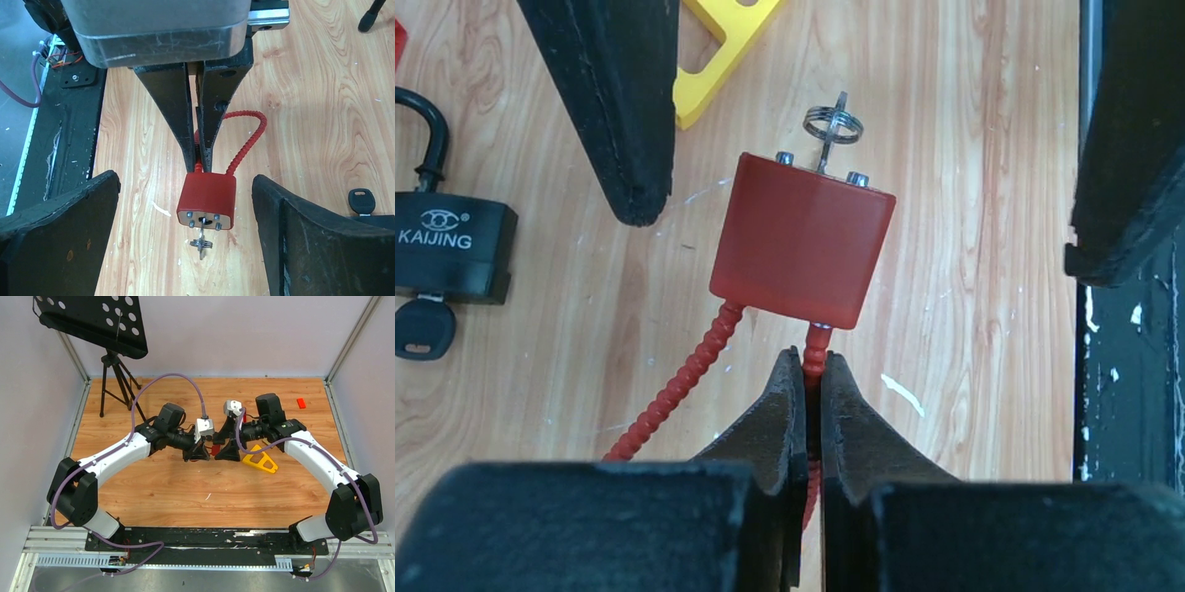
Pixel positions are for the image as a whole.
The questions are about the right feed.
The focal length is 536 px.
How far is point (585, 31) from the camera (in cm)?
6.4
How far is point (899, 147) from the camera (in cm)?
33.0
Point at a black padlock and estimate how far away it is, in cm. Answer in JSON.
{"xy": [438, 247], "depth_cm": 24.3}
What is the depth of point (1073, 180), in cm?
35.1
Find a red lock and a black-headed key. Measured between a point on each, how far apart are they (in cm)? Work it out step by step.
Red lock: pixel (803, 241), depth ≈ 10.8 cm
Black-headed key: pixel (420, 331), depth ≈ 24.3 cm
Difference across the image ≈ 18.3 cm
Depth difference = 24.3 − 10.8 = 13.5 cm
Distance = √(difference across the image² + depth difference²) = √(18.3² + 13.5²) = 22.7 cm
